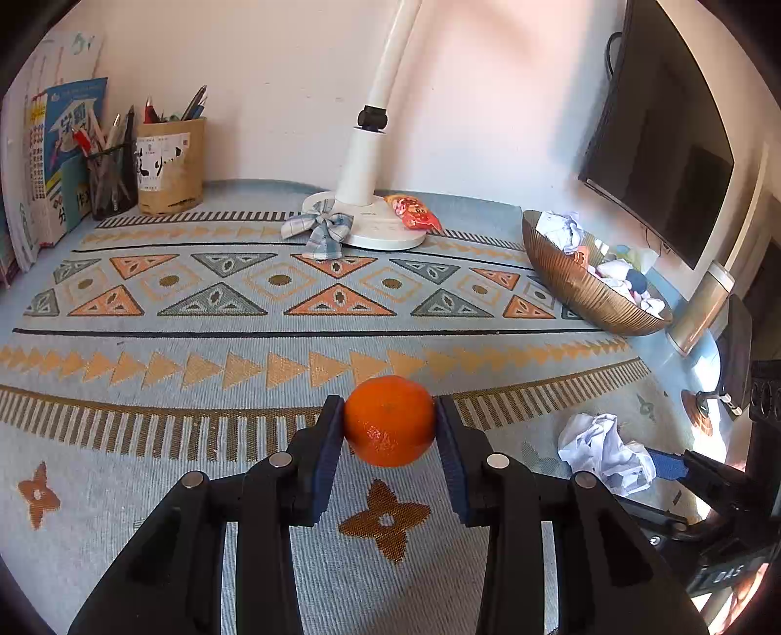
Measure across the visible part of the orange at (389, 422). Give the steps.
Physical span ≈ 3.6 cm
Edge pixels: (389, 375), (389, 467)
Apparent span = 467 − 375 = 92 px
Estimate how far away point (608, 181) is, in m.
0.388
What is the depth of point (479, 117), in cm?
38.2
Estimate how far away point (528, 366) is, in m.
0.233
